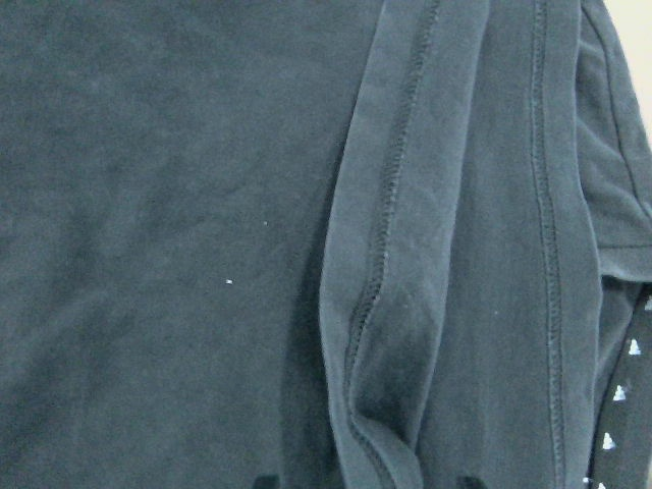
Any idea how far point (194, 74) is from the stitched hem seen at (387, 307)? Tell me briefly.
About 11.5 cm, straight-line.
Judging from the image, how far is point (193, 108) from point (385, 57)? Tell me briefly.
My estimate is 7.9 cm.
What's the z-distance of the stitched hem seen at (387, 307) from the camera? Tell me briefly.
It's 16.9 cm away.
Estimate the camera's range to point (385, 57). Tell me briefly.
18.9 cm, roughly.
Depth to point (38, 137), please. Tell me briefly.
Looks like 16.4 cm.
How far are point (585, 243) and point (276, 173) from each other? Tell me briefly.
Close to 12.3 cm.
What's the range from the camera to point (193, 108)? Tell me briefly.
Point (193, 108) sits about 18.0 cm away.
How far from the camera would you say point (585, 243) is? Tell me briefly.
The camera is 18.4 cm from point (585, 243).
